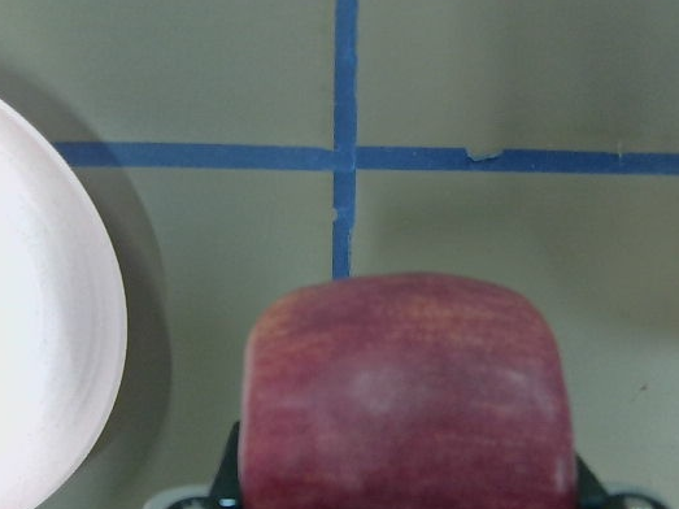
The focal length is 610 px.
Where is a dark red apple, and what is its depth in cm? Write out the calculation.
Location: (409, 460)
Opposite edges: (240, 446), (571, 446)
Size in the image = 571 − 240 = 331 px
Physical size ≈ 7.0 cm
Depth = focal length × physical size ÷ size in the image = 610 × 7.0 ÷ 331 = 12.9 cm
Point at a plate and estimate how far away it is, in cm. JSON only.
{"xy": [25, 334], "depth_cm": 25.2}
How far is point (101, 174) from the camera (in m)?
0.247
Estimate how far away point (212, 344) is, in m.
0.267
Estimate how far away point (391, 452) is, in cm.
12.1
